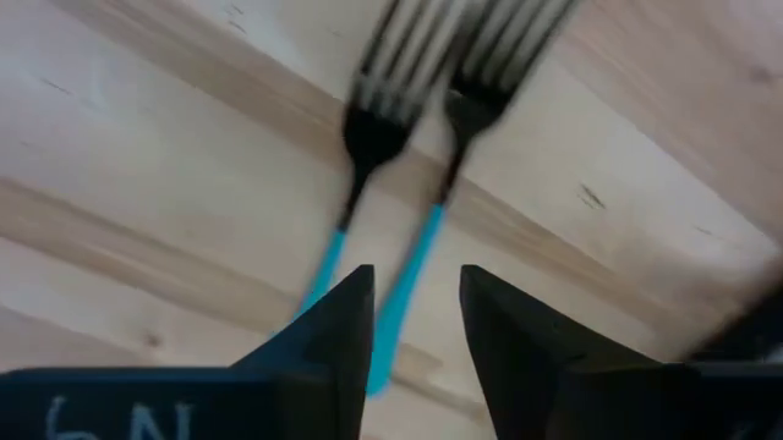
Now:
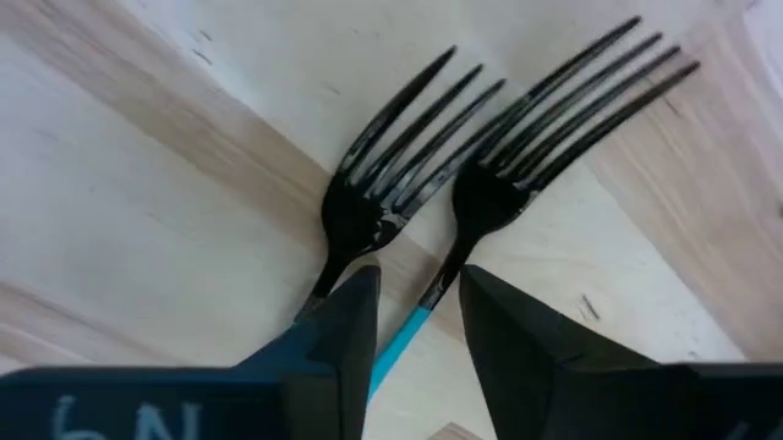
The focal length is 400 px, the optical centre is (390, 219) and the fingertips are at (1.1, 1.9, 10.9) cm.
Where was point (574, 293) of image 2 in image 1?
[573, 184]
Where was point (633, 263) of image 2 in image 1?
[619, 144]
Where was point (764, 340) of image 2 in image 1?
[768, 204]
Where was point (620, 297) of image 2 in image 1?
[617, 181]
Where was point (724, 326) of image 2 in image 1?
[721, 194]
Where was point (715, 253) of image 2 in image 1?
[692, 119]
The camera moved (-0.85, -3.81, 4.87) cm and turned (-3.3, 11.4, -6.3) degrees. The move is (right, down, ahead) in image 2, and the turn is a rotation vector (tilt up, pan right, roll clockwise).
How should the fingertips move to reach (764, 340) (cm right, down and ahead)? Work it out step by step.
Match in image 1: (768, 204)
Lens distortion: small
With the camera's turn undone = (768, 204) rotated by (3.3, -11.4, 6.3) degrees = (641, 216)
Disparity in y = 216 − 340 = -124 px
Pixels from centre = 216 − 219 = -3 px
Depth = (focal length × move down − pixels from centre × move ahead) / disparity = (400 × (-3.81) − (-3) × 4.87) / (-124) = (-1524 − (-14.61)) / (-124) = -1509.39 / (-124) = 12.2 cm
Right of the camera = (x − centre x) × depth / focal length = (764 − 390) × 12.2 / 400 = 11.4 cm
Down from the camera = (y − centre y) × depth / focal length = (340 − 219) × 12.2 / 400 = 3.7 cm
Offset = (right, down, depth) − fingertips = (11.4, 3.7, 12.2) − (1.1, 1.9, 10.9) = (10.3, 1.8, 1.3) cm
Would closing now pinch that exact spot? no
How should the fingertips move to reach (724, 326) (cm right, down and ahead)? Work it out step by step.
Match in image 1: (721, 194)
Lens distortion: small
With the camera's turn undone = (721, 194) rotated by (3.3, -11.4, 6.3) degrees = (607, 203)
Disparity in y = 203 − 326 = -123 px
Pixels from centre = 203 − 219 = -16 px
Depth = (focal length × move down − pixels from centre × move ahead) / disparity = (400 × (-3.81) − (-16) × 4.87) / (-123) = (-1524 − (-77.92)) / (-123) = -1446.08 / (-123) = 11.8 cm
Right of the camera = (x − centre x) × depth / focal length = (724 − 390) × 11.8 / 400 = 9.9 cm
Down from the camera = (y − centre y) × depth / focal length = (326 − 219) × 11.8 / 400 = 3.2 cm
Offset = (right, down, depth) − fingertips = (9.9, 3.2, 11.8) − (1.1, 1.9, 10.9) = (8.8, 1.3, 0.9) cm
Would closing now pinch that exact spot? no
